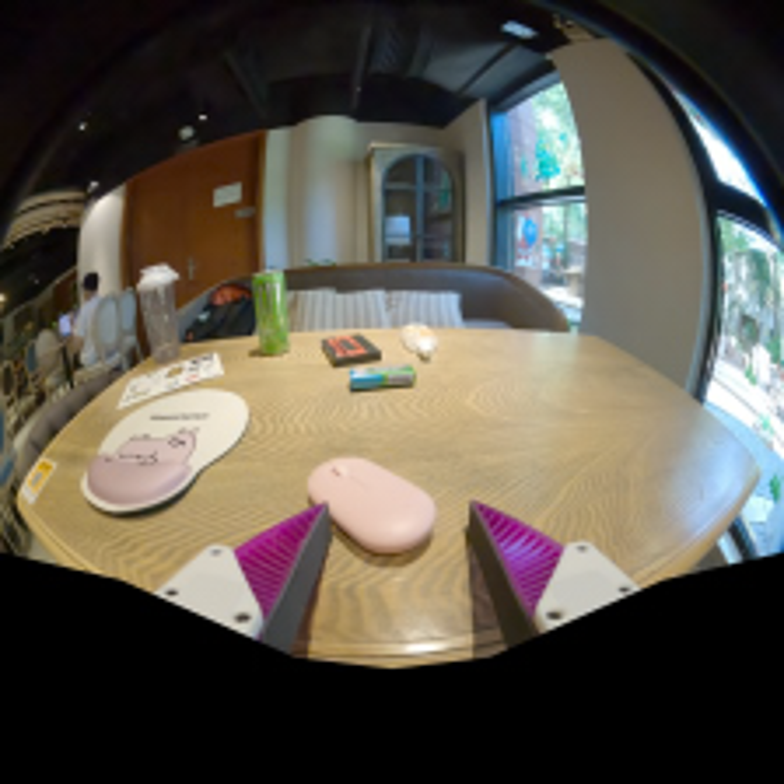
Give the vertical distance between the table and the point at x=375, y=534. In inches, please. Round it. 1 inch.
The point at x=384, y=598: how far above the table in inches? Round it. 0 inches.
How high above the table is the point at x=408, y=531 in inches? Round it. 1 inch.
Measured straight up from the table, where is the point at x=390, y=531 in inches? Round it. 1 inch.
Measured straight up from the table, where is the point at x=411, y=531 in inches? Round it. 1 inch.
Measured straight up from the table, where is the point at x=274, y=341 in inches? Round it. 1 inch.
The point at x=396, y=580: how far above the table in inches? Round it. 0 inches.
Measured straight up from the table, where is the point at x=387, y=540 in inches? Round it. 1 inch.
